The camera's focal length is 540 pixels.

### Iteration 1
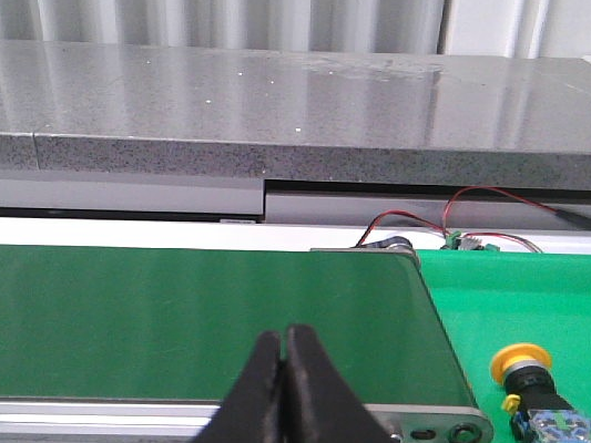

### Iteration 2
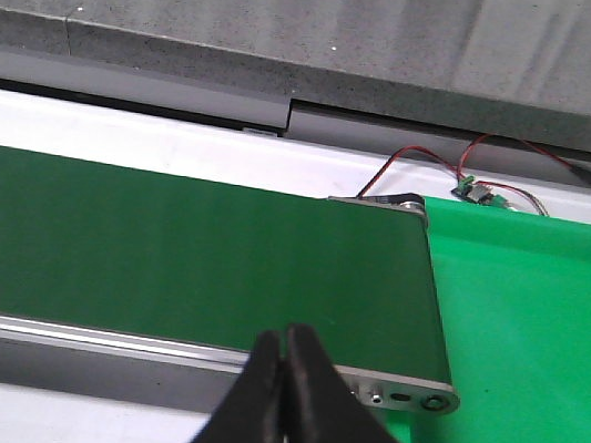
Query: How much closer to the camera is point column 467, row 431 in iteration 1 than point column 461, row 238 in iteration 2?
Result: 237 millimeters.
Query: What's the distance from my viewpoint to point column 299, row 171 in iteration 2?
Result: ~551 millimeters.
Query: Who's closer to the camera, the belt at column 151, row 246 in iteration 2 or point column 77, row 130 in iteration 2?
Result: The belt at column 151, row 246 in iteration 2.
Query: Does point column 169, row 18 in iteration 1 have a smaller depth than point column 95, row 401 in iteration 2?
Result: No.
